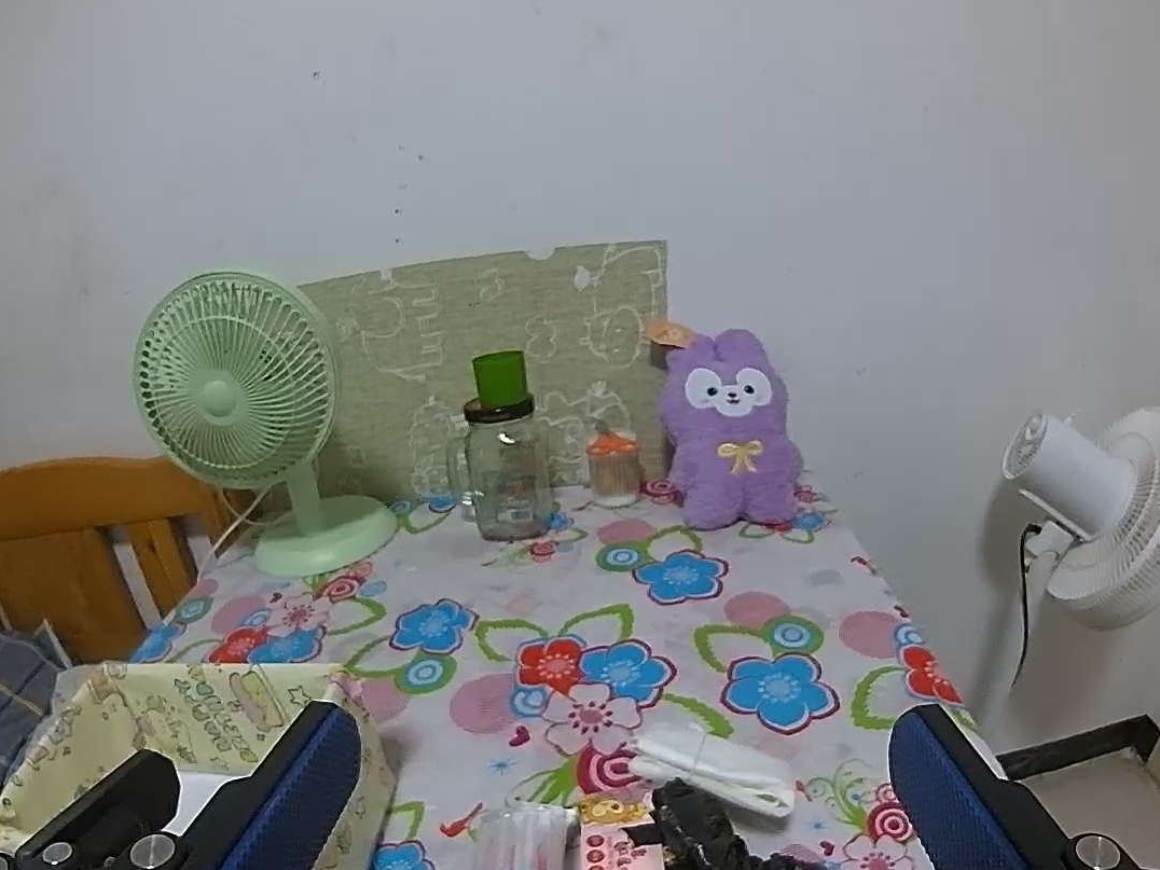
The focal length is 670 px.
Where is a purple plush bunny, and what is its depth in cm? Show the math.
Location: (733, 468)
Opposite edges: (670, 437), (785, 422)
Size in pixels = sqrt((785 - 670)**2 + (437 - 422)**2) = 116 px
Real size ~ 12.0 cm
Depth = focal length * real size / size in pixels = 670 * 12.0 / 116 = 69.3 cm
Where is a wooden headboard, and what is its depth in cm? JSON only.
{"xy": [74, 565], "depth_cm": 78.7}
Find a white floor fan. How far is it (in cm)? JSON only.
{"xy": [1128, 501], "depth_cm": 60.6}
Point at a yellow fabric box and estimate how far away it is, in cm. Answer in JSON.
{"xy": [199, 716], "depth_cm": 33.9}
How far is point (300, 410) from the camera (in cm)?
54.5
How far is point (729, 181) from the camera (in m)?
0.656
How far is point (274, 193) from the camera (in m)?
0.632
